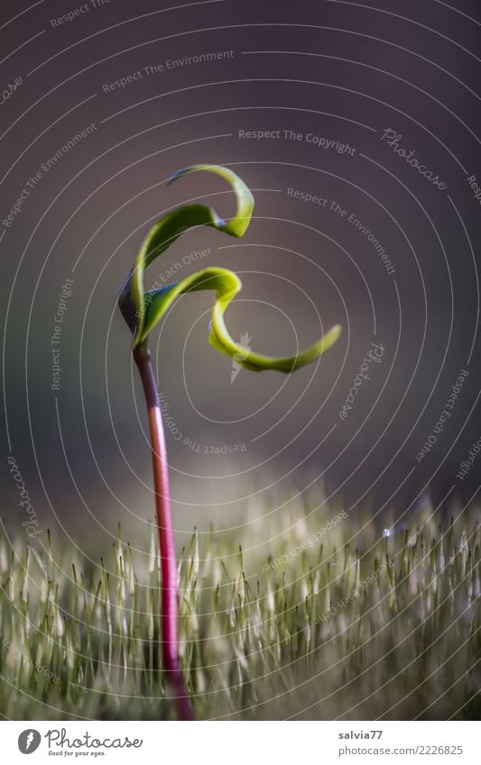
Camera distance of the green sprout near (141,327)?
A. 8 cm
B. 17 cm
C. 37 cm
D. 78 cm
A
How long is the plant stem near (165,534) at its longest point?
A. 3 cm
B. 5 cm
A
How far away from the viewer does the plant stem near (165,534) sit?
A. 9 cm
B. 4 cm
A
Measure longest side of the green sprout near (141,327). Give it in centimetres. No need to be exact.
5 cm
